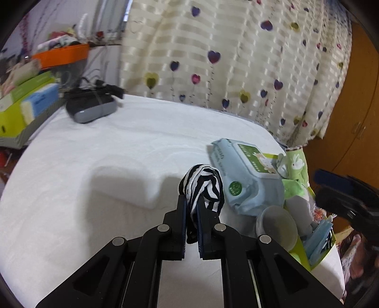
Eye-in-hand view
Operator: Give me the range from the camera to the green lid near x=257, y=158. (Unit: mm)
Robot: 227 mm
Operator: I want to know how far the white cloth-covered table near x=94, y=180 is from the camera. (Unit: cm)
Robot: 19.1 cm
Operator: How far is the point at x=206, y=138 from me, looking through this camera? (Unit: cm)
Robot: 35.6 cm
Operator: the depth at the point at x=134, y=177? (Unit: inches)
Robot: 8.6 in
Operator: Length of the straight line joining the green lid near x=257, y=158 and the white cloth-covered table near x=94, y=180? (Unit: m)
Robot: 0.265 m
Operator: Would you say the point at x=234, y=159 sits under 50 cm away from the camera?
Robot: yes
